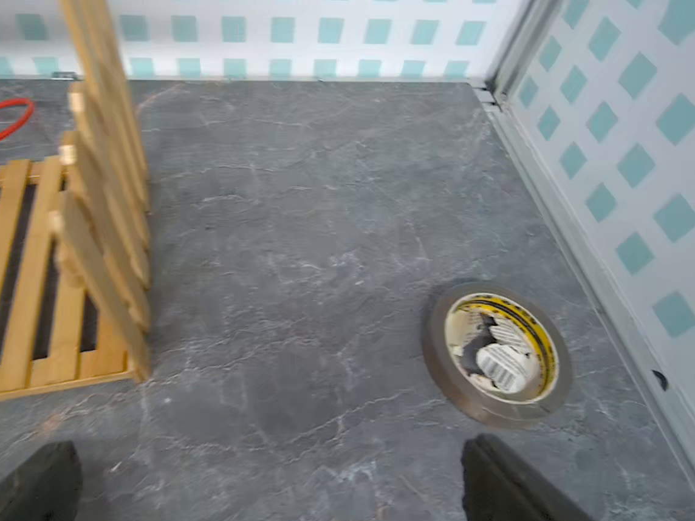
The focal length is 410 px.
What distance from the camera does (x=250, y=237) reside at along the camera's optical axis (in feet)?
1.188

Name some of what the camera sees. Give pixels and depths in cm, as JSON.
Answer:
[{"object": "tape roll", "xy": [496, 355], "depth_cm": 33.3}]

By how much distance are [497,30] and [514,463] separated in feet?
1.945

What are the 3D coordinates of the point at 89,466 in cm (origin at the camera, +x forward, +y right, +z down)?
(24.2, -16.7, 12.5)

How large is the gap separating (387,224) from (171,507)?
278mm

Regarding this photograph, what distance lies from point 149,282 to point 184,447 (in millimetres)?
127

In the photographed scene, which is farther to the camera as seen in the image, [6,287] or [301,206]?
[301,206]

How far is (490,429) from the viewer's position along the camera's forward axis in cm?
31.9

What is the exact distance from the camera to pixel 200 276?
0.330 metres

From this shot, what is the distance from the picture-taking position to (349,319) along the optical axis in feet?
1.114

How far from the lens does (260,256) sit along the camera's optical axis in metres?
0.354

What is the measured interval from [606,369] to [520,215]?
0.146m

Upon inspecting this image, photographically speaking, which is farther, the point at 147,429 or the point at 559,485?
the point at 559,485

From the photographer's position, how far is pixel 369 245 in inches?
15.16

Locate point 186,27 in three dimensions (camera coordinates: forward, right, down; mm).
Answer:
(470, -202, -272)

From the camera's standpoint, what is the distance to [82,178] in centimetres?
17.2

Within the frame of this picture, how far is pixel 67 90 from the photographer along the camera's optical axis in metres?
0.421
